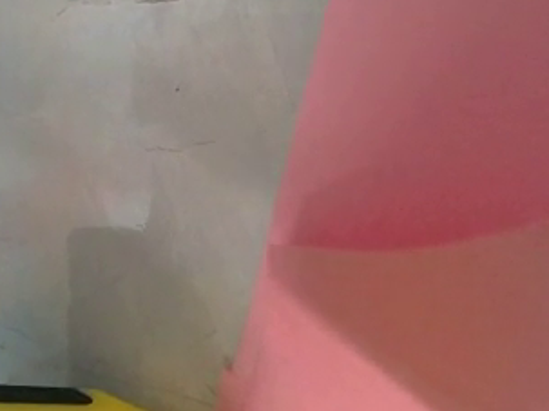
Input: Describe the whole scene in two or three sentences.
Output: A large pink sheet-like object, possibly paper, fills the right side of the view, with a curved edge or fold running across it. It rests on a dull grey, scuffed surface with a shadow on it. A bit of something yellow and black shows in the bottom left corner.
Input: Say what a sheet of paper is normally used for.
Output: Writing, drawing or printing on
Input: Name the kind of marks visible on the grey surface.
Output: Thin dark scratches and scuffs
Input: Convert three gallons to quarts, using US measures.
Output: 12 quarts
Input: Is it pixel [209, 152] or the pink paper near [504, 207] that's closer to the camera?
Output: The pink paper near [504, 207]
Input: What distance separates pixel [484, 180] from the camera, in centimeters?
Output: 10.0 centimeters
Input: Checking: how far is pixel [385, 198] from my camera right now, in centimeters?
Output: 10.9 centimeters
